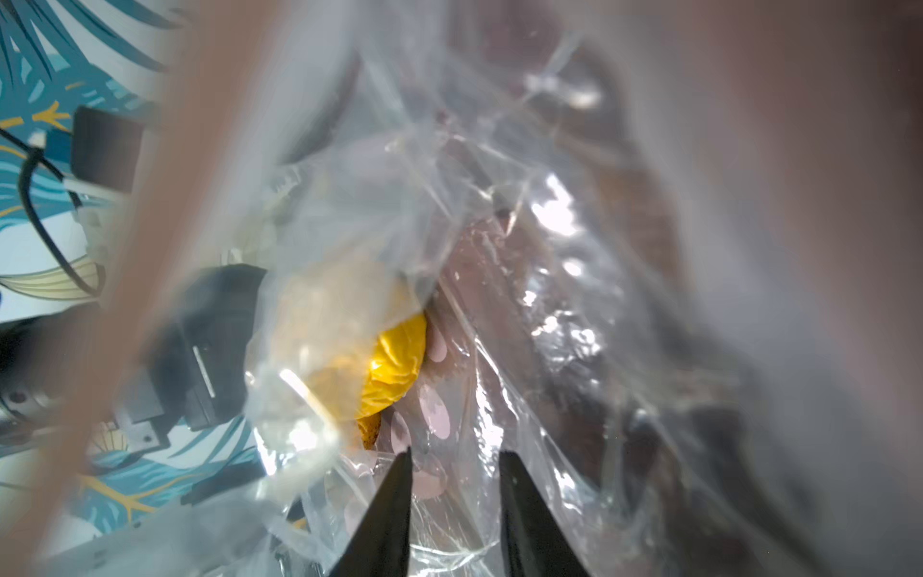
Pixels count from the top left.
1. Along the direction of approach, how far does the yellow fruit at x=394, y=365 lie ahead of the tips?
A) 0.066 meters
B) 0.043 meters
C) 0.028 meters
B
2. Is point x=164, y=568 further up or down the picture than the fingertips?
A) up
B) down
B
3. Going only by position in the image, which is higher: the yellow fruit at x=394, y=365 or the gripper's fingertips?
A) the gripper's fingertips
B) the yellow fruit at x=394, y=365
B
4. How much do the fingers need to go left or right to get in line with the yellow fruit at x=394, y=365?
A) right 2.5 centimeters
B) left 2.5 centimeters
B
